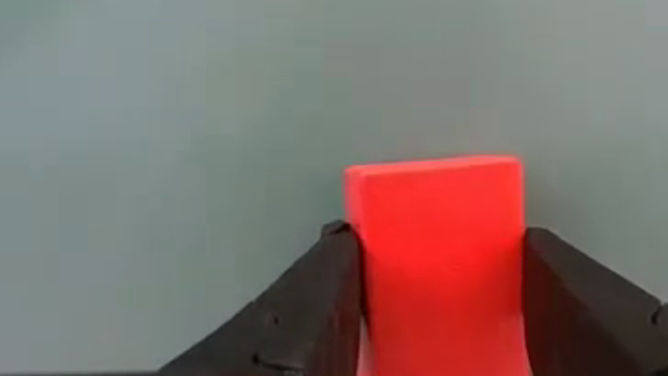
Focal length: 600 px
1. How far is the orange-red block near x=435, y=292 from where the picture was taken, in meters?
0.102
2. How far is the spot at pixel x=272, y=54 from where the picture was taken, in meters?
0.122
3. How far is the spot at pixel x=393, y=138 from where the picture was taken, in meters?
0.121
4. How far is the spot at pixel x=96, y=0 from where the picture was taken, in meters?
0.126
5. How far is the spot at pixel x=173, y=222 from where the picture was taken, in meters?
0.131
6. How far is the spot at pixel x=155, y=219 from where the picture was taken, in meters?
0.132
